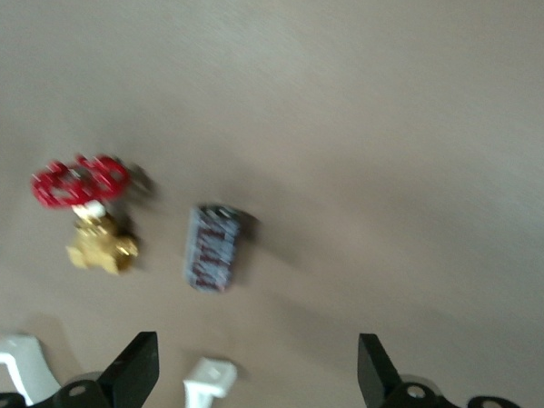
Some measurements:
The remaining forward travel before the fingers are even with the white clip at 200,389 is 0.063 m.
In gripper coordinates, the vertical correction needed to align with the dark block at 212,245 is 0.044 m up.
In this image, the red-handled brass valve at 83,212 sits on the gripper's left.
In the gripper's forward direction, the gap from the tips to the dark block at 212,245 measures 0.040 m.
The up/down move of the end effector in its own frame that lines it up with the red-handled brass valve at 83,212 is 0.063 m up.
